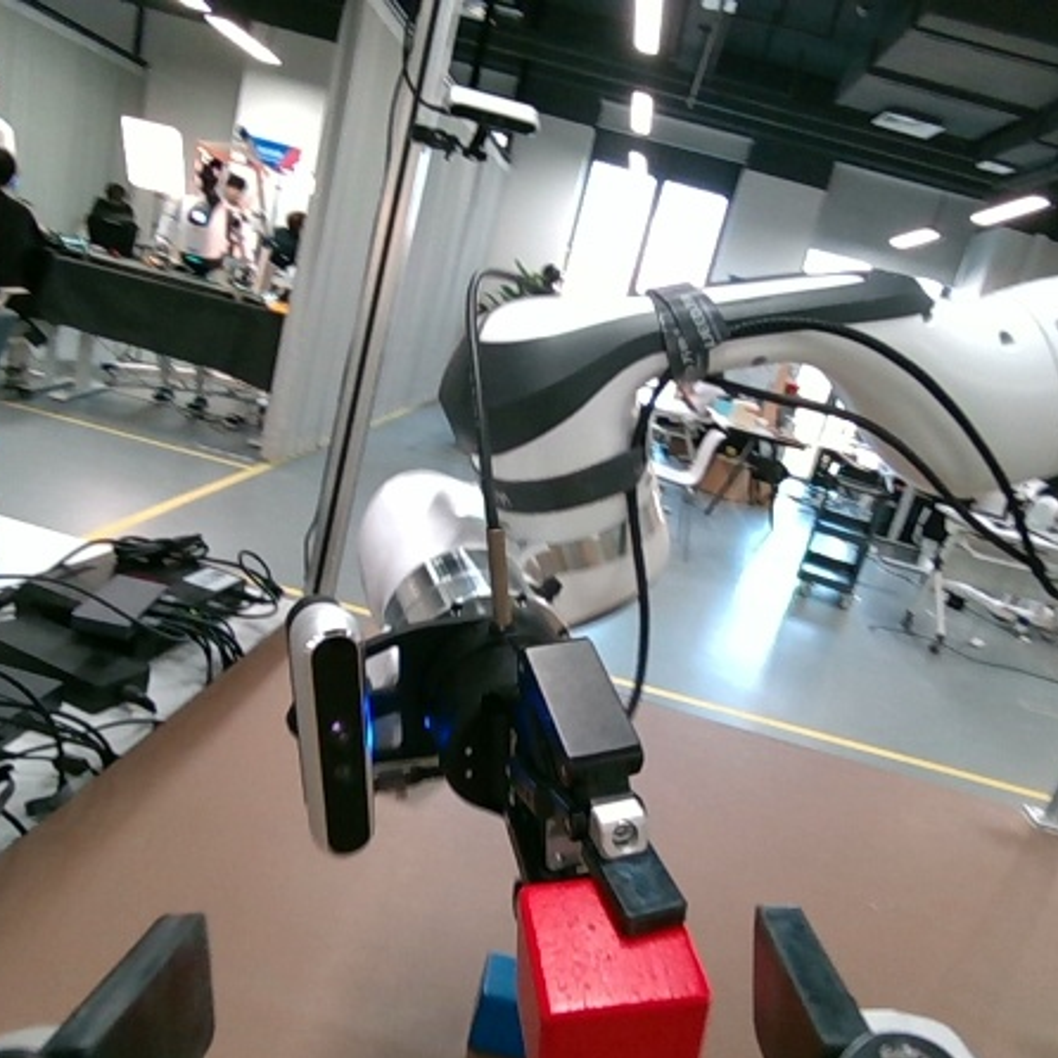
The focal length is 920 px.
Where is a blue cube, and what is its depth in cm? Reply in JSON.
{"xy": [496, 1009], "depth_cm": 66.8}
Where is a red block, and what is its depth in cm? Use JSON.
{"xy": [608, 1021], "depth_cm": 31.5}
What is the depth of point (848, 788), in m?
1.315
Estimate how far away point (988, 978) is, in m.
0.953
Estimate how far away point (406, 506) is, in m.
0.543
